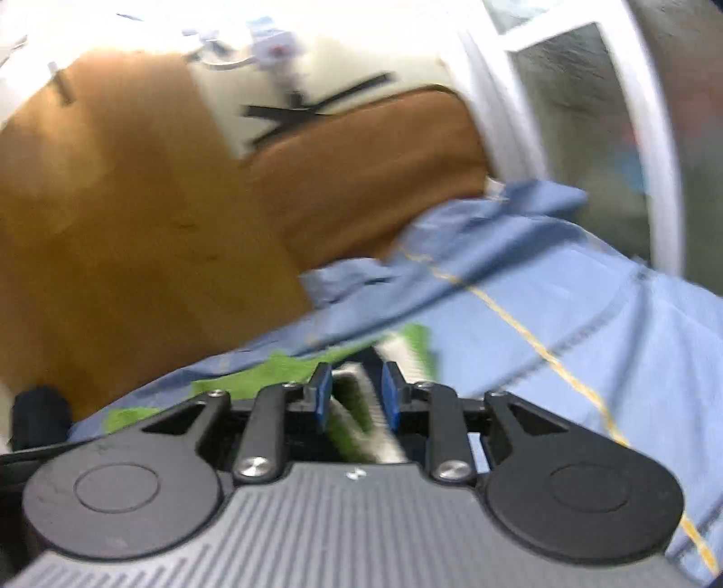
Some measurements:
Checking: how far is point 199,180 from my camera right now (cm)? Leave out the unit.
29.5
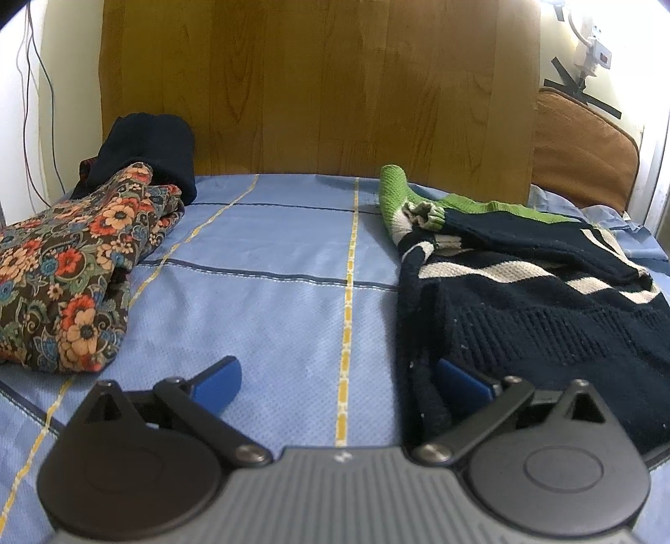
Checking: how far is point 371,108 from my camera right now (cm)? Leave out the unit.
39.0
